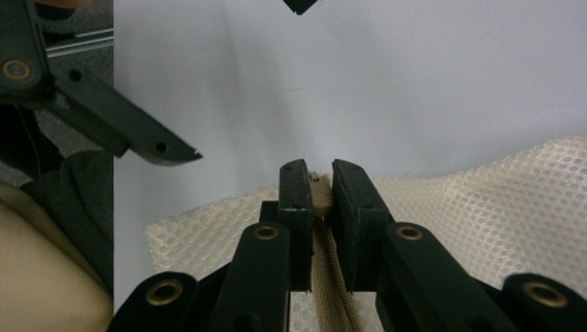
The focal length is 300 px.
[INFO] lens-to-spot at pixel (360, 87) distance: 0.191 m.
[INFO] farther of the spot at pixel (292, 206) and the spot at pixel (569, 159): The spot at pixel (569, 159).
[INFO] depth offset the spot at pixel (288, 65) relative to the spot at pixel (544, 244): 0.071 m.
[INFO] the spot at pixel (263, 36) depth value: 0.210 m.
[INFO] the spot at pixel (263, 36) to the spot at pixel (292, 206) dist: 0.173 m.
